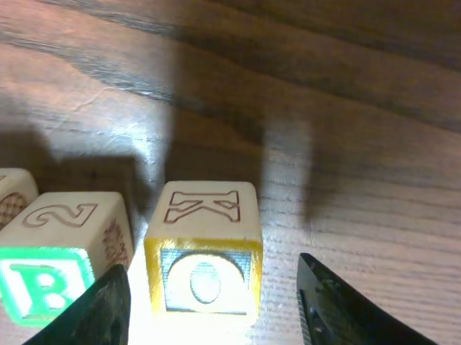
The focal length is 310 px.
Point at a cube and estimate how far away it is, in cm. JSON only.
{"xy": [203, 239], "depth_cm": 7.5}
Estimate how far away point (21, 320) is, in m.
0.092
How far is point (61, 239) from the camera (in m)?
0.082
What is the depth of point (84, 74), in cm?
9.0
